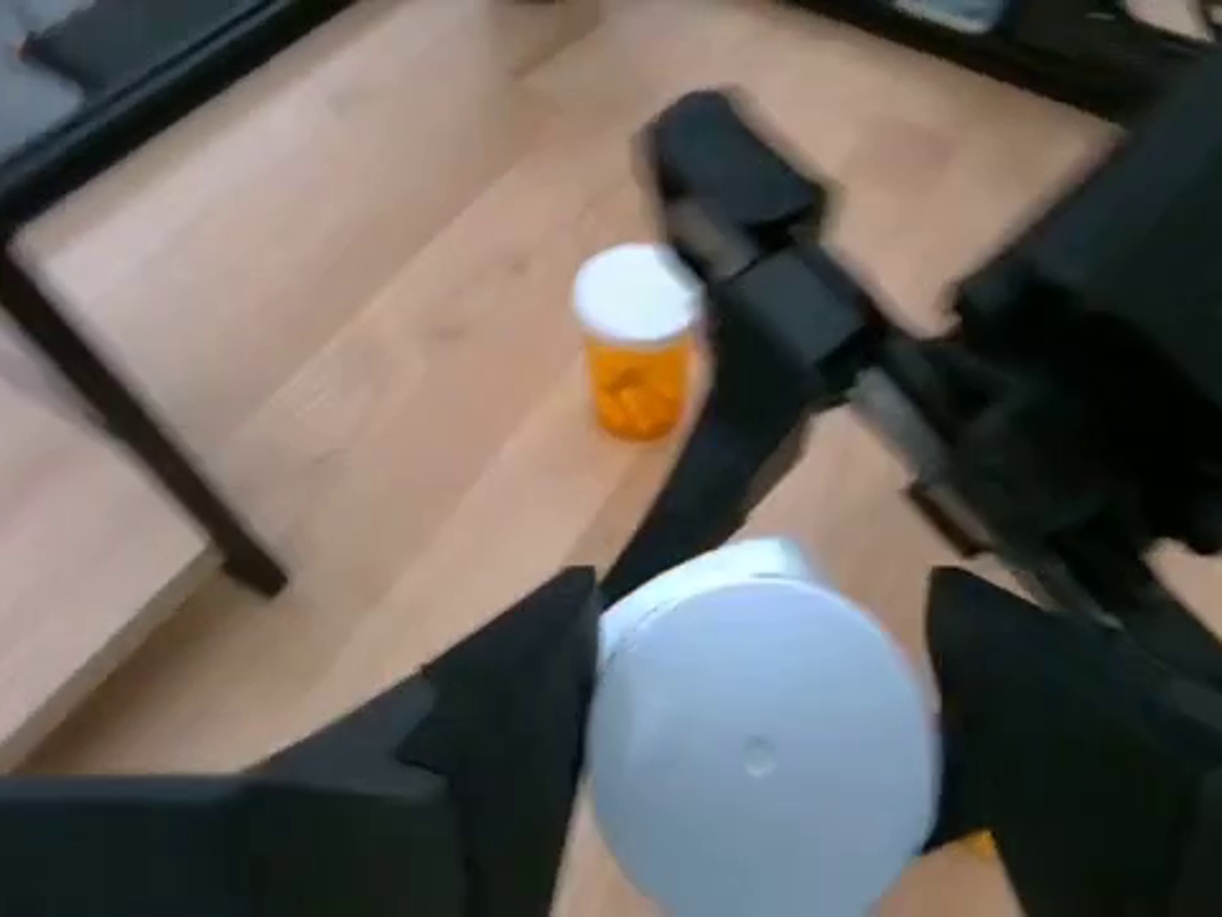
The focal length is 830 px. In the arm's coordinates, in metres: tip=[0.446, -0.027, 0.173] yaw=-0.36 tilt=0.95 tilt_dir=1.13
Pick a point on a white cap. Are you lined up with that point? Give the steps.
White cap: pixel (635, 281)
Where the gripper would land if it went straight down: (760, 611)
Error right in the picture ≈ -0.017 m
Error up in the picture ≈ 0.169 m
Picture right, in the arm's axes = (cos(yaw), sin(yaw)) = (cos(-0.36), sin(-0.36)) = (0.936, -0.352)
Picture up, in the arm's axes = (-sin(yaw), cos(yaw)) = (0.352, 0.936)
Move = error right × picture right + error up × picture up = -0.017 × (0.936, -0.352) + 0.169 × (0.352, 0.936) = (0.044, 0.164) m
New position = tip + move = (0.446, -0.027) + (0.044, 0.164) = (0.490, 0.137) m
Length of the move = √(0.044² + 0.164²) = 0.170 m
Lined up (within 0.02 m)? 0.170 ≥ 0.02, so no
